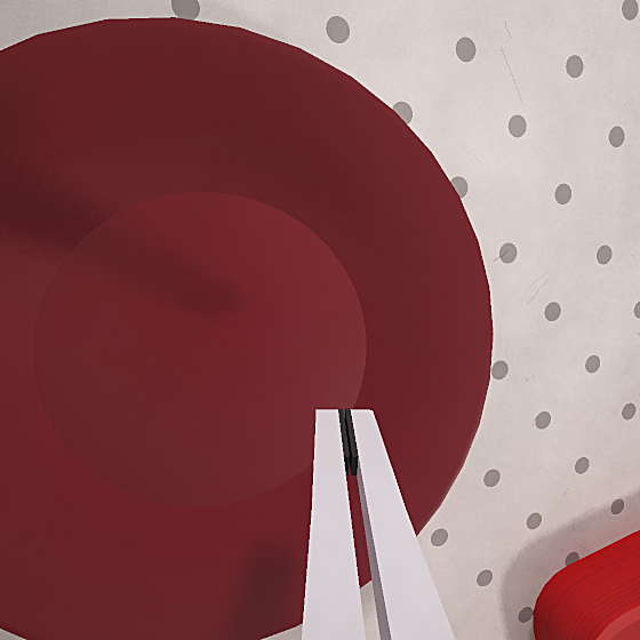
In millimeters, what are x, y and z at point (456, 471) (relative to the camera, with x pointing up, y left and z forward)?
(-59, -54, 157)

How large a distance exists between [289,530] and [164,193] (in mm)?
134

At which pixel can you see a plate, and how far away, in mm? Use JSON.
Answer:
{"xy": [212, 324], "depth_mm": 146}

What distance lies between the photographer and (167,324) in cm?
14.2

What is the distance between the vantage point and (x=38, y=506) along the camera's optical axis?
0.134 meters

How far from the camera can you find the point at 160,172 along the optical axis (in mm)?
132

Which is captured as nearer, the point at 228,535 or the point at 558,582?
the point at 228,535

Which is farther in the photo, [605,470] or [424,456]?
[605,470]

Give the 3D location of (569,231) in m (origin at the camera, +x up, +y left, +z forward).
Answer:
(0.040, -0.114, 0.182)

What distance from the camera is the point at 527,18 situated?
0.163 meters

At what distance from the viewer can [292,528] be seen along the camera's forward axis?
158mm

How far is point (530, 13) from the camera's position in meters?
0.163

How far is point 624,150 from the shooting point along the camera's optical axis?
0.184 m

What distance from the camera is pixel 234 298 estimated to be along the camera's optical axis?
14.6 centimetres

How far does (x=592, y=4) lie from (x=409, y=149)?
0.119 m

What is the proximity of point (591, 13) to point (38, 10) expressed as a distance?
0.210m

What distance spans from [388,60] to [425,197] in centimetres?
5.7
